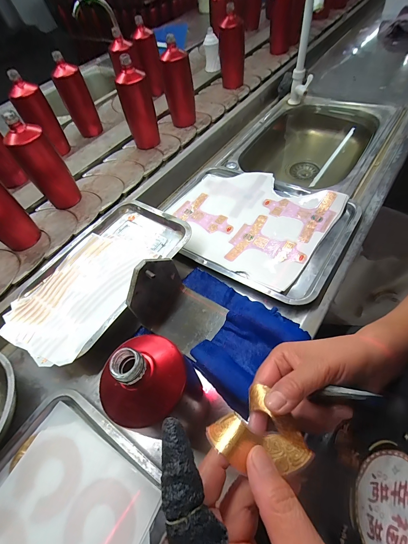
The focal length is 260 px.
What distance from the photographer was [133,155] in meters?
0.76

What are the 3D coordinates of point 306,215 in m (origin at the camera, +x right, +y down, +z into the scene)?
(0.213, -0.118, 0.537)

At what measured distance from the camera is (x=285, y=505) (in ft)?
0.46

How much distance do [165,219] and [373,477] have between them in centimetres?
46.4

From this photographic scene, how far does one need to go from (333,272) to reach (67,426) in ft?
1.53

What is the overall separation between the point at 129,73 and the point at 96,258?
1.629 ft

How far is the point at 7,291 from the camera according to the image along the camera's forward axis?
50.8 centimetres

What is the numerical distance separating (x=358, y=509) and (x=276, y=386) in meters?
0.15

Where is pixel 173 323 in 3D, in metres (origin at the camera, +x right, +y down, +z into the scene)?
(-0.051, 0.086, 0.429)

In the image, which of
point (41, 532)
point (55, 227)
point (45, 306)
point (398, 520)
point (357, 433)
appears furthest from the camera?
point (55, 227)

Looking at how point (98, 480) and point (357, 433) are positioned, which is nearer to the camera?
point (357, 433)

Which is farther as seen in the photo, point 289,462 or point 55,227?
point 55,227

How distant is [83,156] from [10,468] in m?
0.73

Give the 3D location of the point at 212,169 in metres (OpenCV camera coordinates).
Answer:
(0.022, -0.264, 0.671)

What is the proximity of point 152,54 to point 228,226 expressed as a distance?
81.6 centimetres

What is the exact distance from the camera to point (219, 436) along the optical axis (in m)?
0.17

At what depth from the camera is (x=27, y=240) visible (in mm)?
576

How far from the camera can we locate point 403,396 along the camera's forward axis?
0.24 m

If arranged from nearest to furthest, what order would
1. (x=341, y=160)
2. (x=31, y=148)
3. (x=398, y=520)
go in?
(x=398, y=520), (x=31, y=148), (x=341, y=160)

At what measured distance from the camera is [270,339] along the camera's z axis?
0.36m

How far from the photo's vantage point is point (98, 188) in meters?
0.68

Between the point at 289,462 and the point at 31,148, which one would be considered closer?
the point at 289,462

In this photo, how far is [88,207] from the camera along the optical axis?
2.098ft
